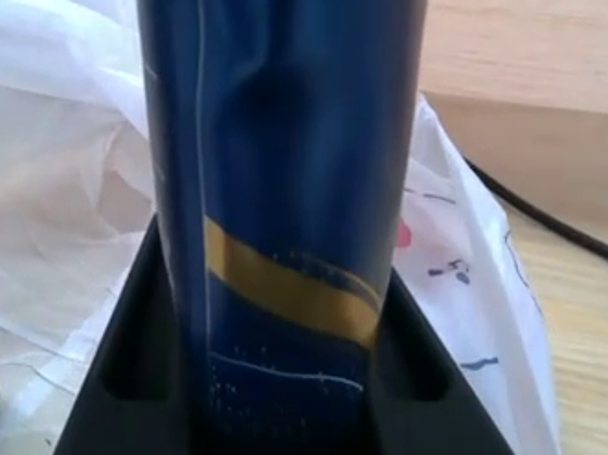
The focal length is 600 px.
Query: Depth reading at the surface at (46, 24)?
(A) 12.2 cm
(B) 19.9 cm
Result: B
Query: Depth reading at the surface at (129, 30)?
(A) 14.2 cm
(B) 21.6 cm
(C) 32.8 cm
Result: B
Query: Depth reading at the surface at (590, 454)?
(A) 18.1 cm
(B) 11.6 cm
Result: A
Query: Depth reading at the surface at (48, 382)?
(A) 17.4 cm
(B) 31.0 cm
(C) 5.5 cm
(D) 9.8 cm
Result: A
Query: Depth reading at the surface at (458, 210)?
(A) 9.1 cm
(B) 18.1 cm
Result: B
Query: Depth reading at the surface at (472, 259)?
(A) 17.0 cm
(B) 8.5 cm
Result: A
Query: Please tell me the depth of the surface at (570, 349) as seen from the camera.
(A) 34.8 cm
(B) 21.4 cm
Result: B
